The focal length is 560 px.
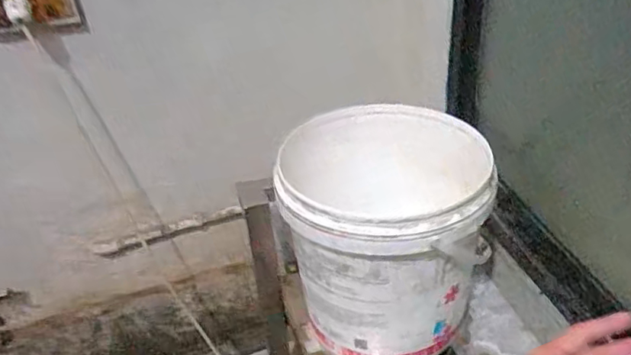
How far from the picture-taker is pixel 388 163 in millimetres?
952

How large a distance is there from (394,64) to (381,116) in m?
0.46

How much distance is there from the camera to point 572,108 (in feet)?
3.31

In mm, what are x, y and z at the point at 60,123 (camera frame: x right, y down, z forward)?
(-506, -104, 1221)

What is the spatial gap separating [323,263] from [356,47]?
25.02 inches

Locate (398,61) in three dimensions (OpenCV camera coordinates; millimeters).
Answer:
(195, -264, 1293)

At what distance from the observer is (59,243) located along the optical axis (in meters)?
1.33

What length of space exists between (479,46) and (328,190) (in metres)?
0.39

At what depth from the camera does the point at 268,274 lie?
1.46 metres

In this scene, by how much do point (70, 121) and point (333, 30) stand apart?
22.28 inches

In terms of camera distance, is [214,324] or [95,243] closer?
[95,243]

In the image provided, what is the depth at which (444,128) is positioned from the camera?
867 millimetres

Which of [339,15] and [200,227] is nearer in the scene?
[339,15]

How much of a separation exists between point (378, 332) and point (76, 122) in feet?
2.59

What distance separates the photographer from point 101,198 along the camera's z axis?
1.30m

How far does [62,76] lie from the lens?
1150 millimetres

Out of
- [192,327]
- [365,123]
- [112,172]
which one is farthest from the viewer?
[192,327]

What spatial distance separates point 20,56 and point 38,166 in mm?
252

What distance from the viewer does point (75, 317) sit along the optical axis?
1403 mm

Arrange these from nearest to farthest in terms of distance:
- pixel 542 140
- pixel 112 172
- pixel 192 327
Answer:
pixel 542 140 → pixel 112 172 → pixel 192 327

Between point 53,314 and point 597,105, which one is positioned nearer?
point 597,105

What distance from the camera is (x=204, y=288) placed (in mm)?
1473

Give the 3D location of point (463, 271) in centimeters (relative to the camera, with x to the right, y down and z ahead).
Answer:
(21.2, 13.4, 76.8)
